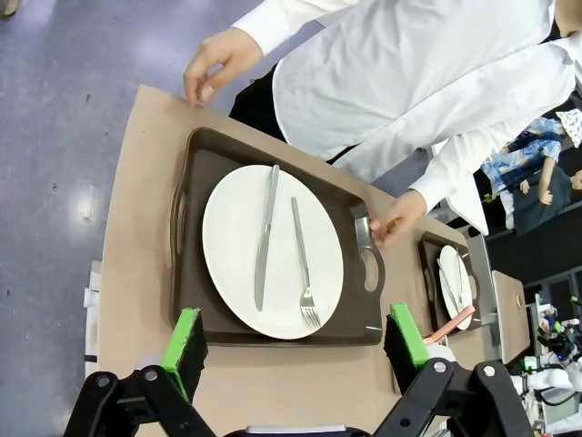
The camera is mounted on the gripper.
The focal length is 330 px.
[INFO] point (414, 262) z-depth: 30.6in.
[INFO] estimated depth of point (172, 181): 16.0in.
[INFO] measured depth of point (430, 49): 18.4in.
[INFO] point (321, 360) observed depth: 18.8in.
